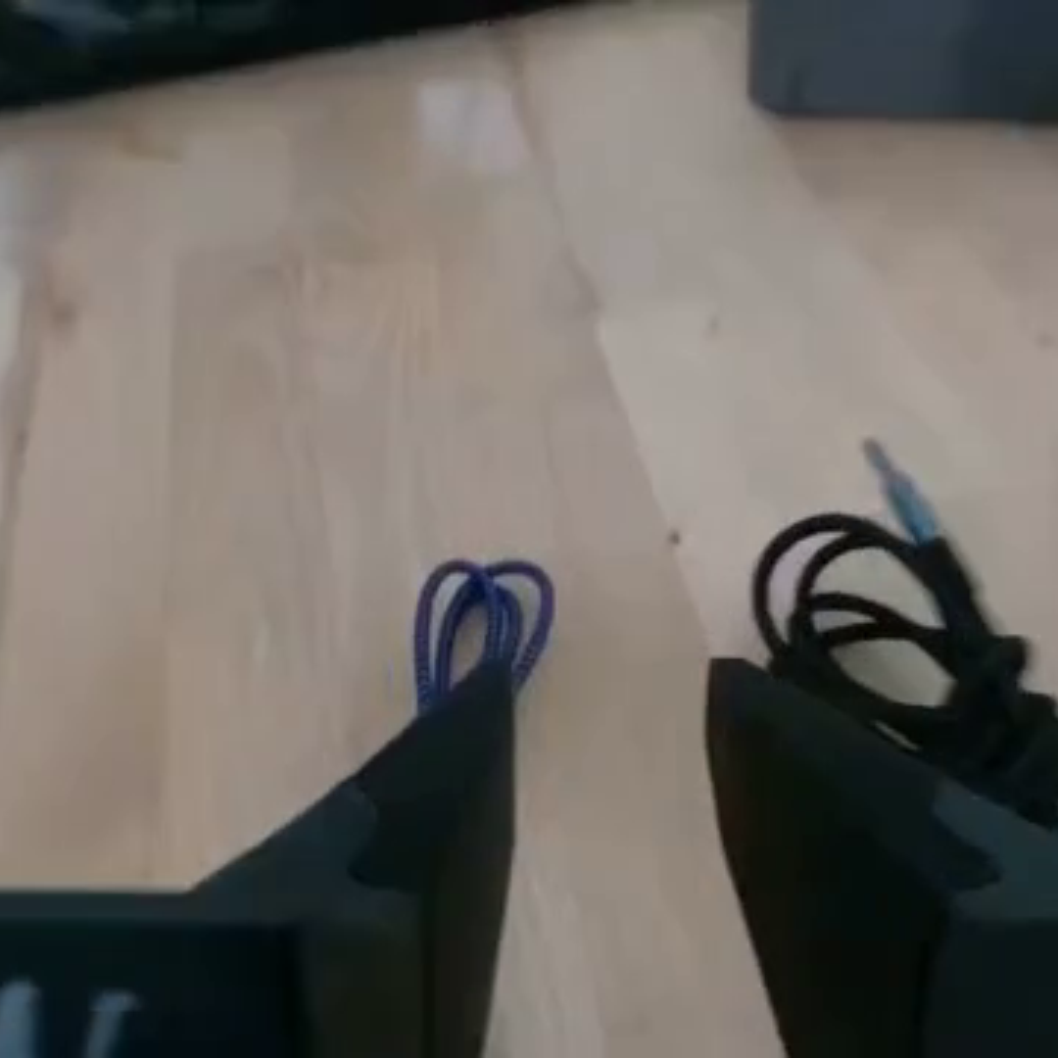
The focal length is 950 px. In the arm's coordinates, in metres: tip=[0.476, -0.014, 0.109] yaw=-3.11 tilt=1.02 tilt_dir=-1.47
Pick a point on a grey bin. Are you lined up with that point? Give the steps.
Grey bin: pixel (1012, 60)
Going straight down, the gripper lands at: (628, 946)
Offset right in the image: about 0.152 m
Offset up in the image: about 0.277 m
Image right, in the arm's axes = (cos(yaw), sin(yaw)) = (cos(-3.11), sin(-3.11)) = (-1.000, -0.032)
Image up, in the arm's axes = (-sin(yaw), cos(yaw)) = (0.032, -1.000)
Move = offset right * image right + offset up * image up = 0.152 * (-1.000, -0.032) + 0.277 * (0.032, -1.000) = (-0.143, -0.282) m
New position = tip + move = (0.476, -0.014) + (-0.143, -0.282) = (0.333, -0.296) m
Length of the move = sqrt((-0.143)^2 + (-0.282)^2) = 0.316 m
Lined up (within 0.02 m)? 0.316 >= 0.02, so no
